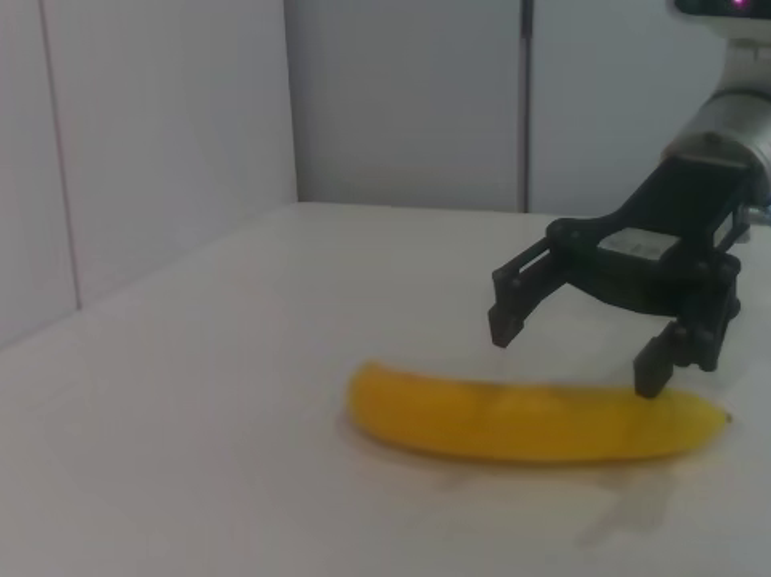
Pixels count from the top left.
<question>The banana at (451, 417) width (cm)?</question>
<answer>Probably around 3.8 cm.</answer>
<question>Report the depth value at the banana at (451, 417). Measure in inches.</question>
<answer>19.1 in, roughly.</answer>
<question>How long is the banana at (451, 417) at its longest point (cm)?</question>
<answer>My estimate is 18.1 cm.</answer>
